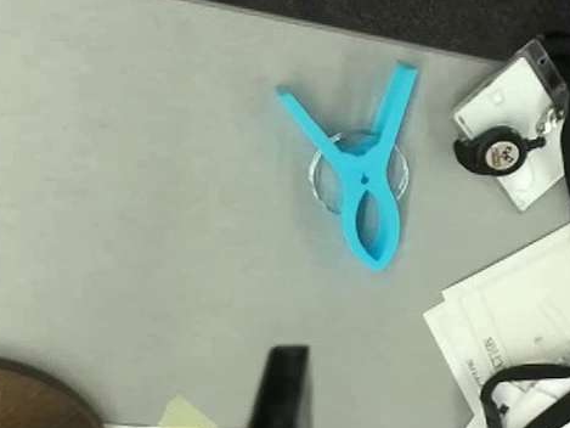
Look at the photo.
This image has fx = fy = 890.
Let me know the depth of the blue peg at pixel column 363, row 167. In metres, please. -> 0.514 metres
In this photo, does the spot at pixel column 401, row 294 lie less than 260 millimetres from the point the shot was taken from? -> Nope
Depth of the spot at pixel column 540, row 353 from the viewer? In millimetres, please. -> 601 millimetres
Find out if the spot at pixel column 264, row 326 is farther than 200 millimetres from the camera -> Yep
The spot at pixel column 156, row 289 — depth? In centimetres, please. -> 54.4 centimetres
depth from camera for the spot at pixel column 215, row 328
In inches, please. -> 22.0 inches
